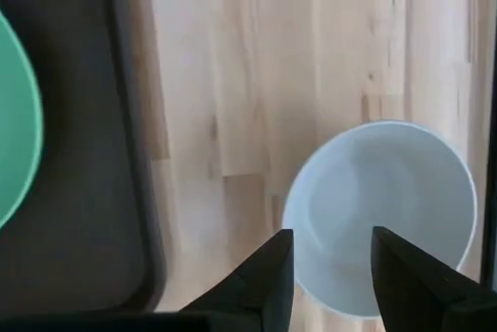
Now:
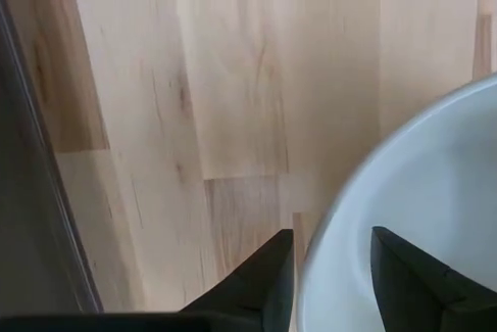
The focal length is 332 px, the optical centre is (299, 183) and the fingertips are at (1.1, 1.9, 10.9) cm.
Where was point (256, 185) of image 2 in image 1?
[251, 178]
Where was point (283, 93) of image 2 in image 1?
[267, 129]
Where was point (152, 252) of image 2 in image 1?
[188, 221]
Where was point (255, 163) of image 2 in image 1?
[251, 166]
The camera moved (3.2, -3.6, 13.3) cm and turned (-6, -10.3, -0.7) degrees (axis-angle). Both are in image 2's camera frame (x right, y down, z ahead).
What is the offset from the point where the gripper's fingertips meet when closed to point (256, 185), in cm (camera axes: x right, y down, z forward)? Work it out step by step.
Same point in image 1: (251, 178)
Lens distortion: small
Corrected for the turn = (251, 178) rotated by (6, 10.3, 0.7) degrees = (311, 143)
Parallax in x = 311 − 256 = 55 px
Pixels from centre = 311 − 299 = 12 px
Depth = (focal length × move right − pixels from centre × move ahead) ÷ parallax = (332 × 3.2 − 12 × 13.3) ÷ 55 = (1062.4 − 159.6) ÷ 55 = 902.8 ÷ 55 = 16.4 cm
Right of the camera = (x − centre x) × depth ÷ focal length = (256 − 299) × 16.4 ÷ 332 = -2.1 cm
Down from the camera = (y − centre y) × depth ÷ focal length = (185 − 183) × 16.4 ÷ 332 = 0.1 cm
Offset = (right, down, depth) − fingertips = (-2.1, 0.1, 16.4) − (1.1, 1.9, 10.9) = (-3.2, -1.8, 5.5) cm
Between the fingers? no
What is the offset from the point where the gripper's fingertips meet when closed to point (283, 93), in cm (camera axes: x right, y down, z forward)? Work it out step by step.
Same point in image 1: (267, 129)
Lens distortion: small
Corrected for the turn = (267, 129) rotated by (6, 10.3, 0.7) degrees = (328, 93)
Parallax in x = 328 − 283 = 45 px
Pixels from centre = 328 − 299 = 29 px
Depth = (focal length × move right − pixels from centre × move ahead) ÷ parallax = (332 × 3.2 − 29 × 13.3) ÷ 45 = (1062.4 − 385.7) ÷ 45 = 676.7 ÷ 45 = 15.0 cm
Right of the camera = (x − centre x) × depth ÷ focal length = (283 − 299) × 15.0 ÷ 332 = -0.7 cm
Down from the camera = (y − centre y) × depth ÷ focal length = (93 − 183) × 15.0 ÷ 332 = -4.1 cm
Offset = (right, down, depth) − fingertips = (-0.7, -4.1, 15.0) − (1.1, 1.9, 10.9) = (-1.8, -6.0, 4.1) cm
Between the fingers? no
